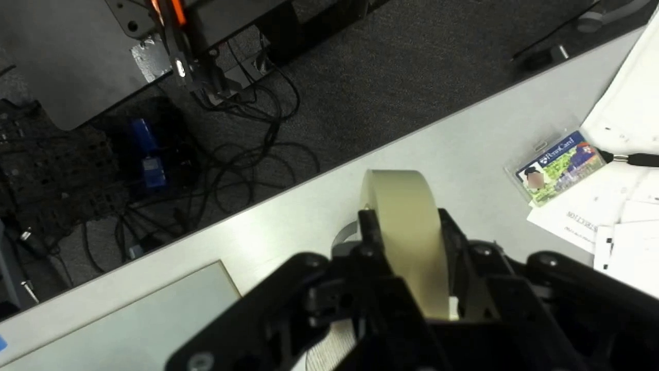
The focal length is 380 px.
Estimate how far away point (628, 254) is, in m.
0.495
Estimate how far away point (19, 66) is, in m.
0.441
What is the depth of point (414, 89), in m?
1.214
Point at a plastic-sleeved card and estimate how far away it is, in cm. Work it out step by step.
Pixel: (570, 160)
Opposite edges: (546, 150), (570, 187)
Size in the image = sqrt((570 - 546)^2 + (187 - 150)^2) = 44 px
Actual size: about 5.6 cm
Distance = focal length * actual size / size in the image = 380 * 5.6 / 44 = 48.4 cm
